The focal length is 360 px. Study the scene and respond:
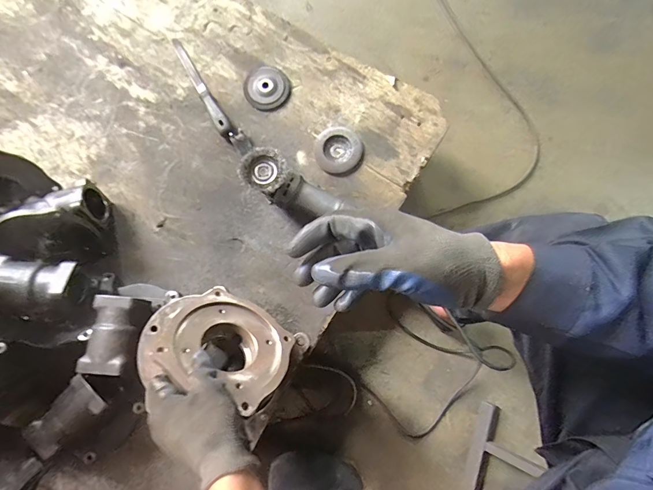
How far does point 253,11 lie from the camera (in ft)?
2.671

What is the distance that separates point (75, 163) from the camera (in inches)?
29.52

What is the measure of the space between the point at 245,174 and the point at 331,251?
1.193ft

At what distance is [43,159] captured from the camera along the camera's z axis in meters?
0.753

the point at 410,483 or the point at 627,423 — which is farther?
the point at 410,483

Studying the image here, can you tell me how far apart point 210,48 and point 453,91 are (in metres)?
0.594

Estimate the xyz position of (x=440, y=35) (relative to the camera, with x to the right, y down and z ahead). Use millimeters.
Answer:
(315, -582, 1006)

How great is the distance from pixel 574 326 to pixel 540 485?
0.244m

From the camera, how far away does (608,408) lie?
400mm

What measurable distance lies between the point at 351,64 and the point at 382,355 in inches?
25.09

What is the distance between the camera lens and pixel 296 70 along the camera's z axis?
0.785 metres

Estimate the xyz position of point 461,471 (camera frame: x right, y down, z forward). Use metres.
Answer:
(0.281, 0.470, 0.753)

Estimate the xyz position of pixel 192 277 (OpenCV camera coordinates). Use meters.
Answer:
(-0.260, 0.064, 0.704)

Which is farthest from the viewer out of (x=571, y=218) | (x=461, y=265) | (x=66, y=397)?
(x=66, y=397)

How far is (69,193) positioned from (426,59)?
87.0 cm

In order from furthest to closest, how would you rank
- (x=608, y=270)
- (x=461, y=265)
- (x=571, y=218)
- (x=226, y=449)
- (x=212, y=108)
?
(x=212, y=108) > (x=571, y=218) > (x=226, y=449) > (x=608, y=270) > (x=461, y=265)

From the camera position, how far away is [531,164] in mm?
873

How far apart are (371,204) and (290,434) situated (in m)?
0.516

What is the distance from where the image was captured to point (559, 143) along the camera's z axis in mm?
901

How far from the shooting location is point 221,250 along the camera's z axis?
0.713 metres

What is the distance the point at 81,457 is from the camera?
2.095 ft

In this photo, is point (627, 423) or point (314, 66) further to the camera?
point (314, 66)

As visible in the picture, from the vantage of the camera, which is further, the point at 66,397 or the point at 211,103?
the point at 211,103
